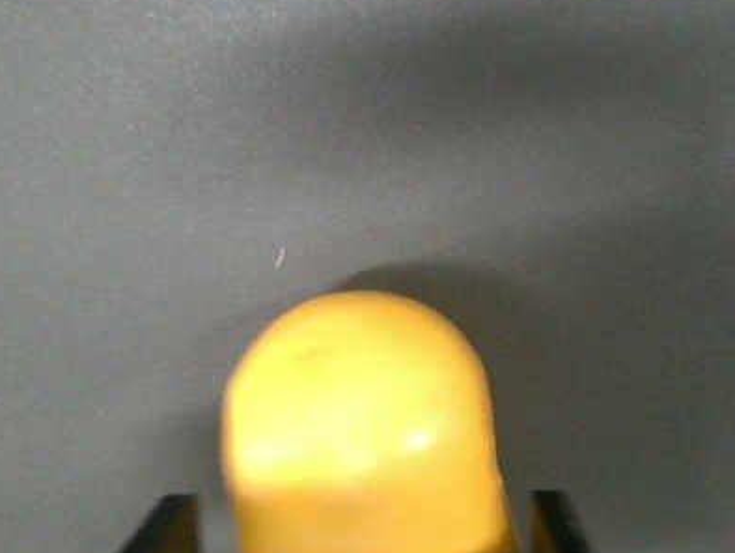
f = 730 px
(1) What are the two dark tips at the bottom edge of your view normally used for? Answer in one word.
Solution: Grasping
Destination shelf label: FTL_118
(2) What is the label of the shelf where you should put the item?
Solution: The shelf label is FTL_118.
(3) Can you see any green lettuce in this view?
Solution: No, there is none.
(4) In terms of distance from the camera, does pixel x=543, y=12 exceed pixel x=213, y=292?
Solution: No.
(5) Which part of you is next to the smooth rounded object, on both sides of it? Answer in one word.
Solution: Gripper
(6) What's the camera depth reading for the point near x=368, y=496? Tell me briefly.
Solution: Looks like 12.6 cm.
